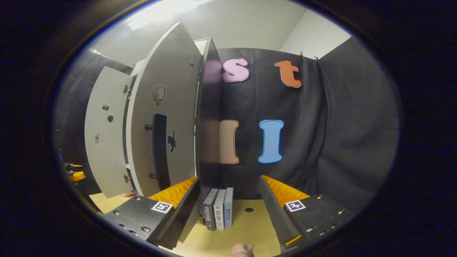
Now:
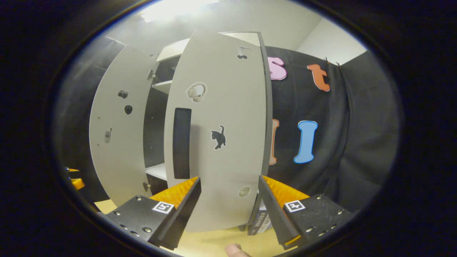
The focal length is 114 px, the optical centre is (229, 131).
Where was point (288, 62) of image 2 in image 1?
[253, 62]
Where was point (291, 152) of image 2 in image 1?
[254, 152]
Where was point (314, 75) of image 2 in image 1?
[281, 72]
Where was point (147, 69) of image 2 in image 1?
[123, 84]
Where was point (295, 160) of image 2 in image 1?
[260, 159]
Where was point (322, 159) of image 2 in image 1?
[294, 159]
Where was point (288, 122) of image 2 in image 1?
[248, 122]
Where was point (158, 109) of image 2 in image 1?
hidden
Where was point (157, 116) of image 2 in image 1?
hidden
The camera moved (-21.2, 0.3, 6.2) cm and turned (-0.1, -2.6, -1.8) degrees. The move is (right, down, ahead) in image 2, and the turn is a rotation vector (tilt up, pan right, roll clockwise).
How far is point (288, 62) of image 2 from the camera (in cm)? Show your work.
Match in image 1: (253, 62)
Lens distortion: too large to triangulate
Depth ≈ 62.3 cm
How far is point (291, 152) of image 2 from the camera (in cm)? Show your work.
Match in image 1: (254, 152)
Lens distortion: too large to triangulate
Depth ≈ 66.2 cm
